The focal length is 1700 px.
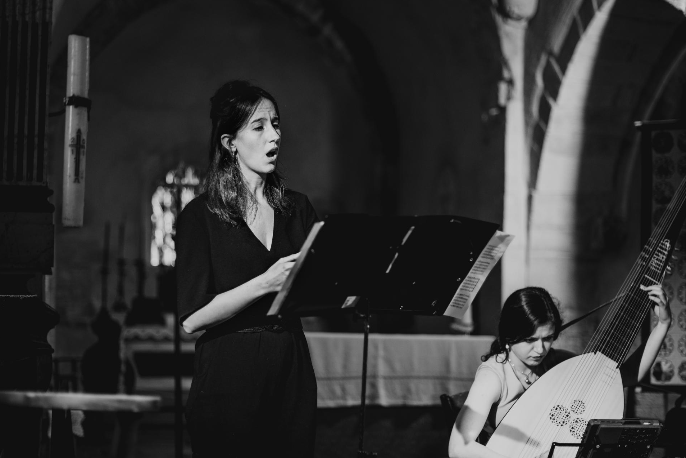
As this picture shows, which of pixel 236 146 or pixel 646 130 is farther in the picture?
pixel 646 130

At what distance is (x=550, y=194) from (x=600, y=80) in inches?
49.6

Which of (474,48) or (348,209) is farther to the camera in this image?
(348,209)

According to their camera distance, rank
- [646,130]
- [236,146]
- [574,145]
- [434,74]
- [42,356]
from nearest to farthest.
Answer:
[236,146] < [42,356] < [646,130] < [574,145] < [434,74]

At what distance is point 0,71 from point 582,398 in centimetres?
276

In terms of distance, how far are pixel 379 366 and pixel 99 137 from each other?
1263cm

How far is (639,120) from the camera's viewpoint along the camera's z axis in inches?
523

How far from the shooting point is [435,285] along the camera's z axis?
518 cm

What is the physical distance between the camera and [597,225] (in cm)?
1374

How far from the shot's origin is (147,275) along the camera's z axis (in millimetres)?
22736

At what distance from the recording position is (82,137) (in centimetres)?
713

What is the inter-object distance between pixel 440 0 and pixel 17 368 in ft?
38.1

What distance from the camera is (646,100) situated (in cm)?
1325

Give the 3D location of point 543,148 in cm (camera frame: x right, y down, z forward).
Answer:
(164, -66, 1387)

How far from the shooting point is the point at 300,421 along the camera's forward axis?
4.39 m

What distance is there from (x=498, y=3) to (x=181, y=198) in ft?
32.7

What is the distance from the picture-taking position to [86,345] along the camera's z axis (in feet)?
71.3

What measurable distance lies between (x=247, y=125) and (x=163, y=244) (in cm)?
1902

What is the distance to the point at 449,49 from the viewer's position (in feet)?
58.3

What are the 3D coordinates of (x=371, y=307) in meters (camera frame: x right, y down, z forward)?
(0.09, 0.24, 5.12)

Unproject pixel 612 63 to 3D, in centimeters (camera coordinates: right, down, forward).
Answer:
(206, -127, 1298)

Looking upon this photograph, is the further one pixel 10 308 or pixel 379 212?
pixel 379 212

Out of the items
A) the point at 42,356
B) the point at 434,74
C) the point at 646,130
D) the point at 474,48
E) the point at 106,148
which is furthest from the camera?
the point at 106,148
